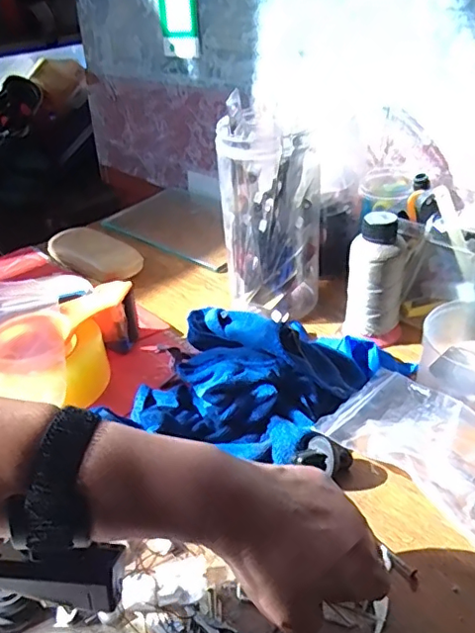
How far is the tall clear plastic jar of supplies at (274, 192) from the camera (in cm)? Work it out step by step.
Endpoints: (263, 112), (283, 321)
Real size ~ 22.0 cm
Apparent size = sqrt((283 - 263)**2 + (321 - 112)**2) = 210 px
Focal length ~ 560 px
Depth = focal length * real size / apparent size = 560 * 22.0 / 210 = 58.7 cm
